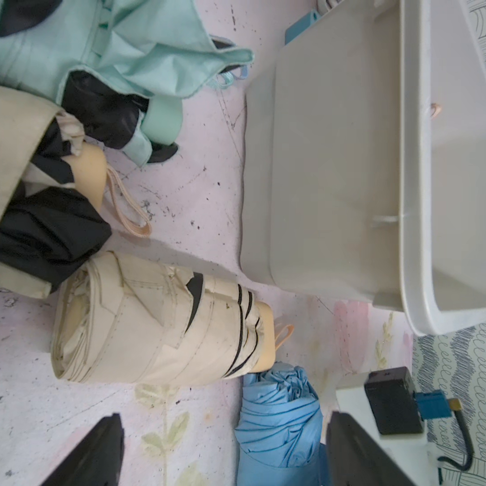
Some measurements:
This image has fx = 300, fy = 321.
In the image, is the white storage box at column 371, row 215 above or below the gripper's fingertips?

above

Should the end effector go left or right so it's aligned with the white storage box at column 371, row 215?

right

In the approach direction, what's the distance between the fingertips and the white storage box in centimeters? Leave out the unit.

8.7

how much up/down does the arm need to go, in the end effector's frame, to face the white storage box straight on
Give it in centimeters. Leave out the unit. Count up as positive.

3.7

